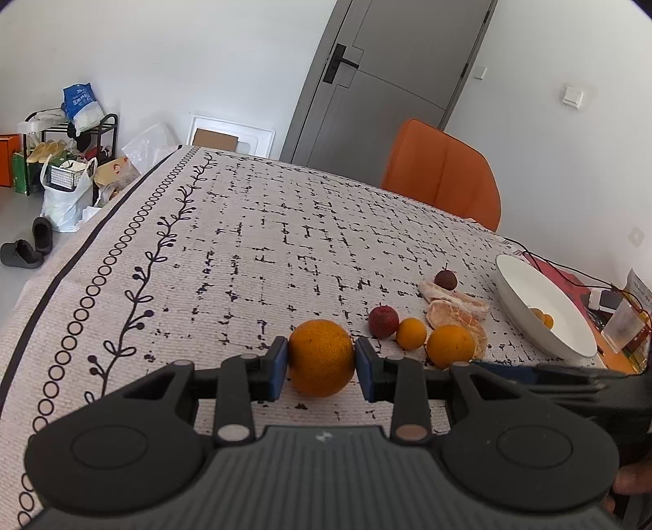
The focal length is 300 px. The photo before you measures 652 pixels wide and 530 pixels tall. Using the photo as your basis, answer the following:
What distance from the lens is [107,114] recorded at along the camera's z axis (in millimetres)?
1240

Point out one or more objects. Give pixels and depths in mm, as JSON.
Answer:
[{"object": "round dimpled matt-skinned orange", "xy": [321, 358], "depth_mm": 144}, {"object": "glossy white ceramic bowl", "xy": [526, 310], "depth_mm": 283}]

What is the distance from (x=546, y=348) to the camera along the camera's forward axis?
278mm

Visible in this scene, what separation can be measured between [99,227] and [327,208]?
271 mm

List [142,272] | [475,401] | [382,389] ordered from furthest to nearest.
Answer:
[142,272], [382,389], [475,401]

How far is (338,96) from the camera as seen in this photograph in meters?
1.471

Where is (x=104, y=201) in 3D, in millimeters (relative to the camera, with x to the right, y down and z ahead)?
(-1133, -365, 1241)

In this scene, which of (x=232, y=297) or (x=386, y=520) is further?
(x=232, y=297)

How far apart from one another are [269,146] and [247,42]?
619mm

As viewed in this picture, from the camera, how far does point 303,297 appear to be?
9.20 inches

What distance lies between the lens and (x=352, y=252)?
311 mm

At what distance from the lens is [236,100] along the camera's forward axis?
4.591ft

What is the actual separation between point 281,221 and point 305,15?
5.018ft

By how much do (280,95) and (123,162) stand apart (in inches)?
37.19

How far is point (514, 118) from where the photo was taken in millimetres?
1111

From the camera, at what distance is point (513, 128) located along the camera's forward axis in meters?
1.119

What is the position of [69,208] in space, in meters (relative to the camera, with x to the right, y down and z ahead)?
(-1.243, -0.313, 1.075)

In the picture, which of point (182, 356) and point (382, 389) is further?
point (182, 356)
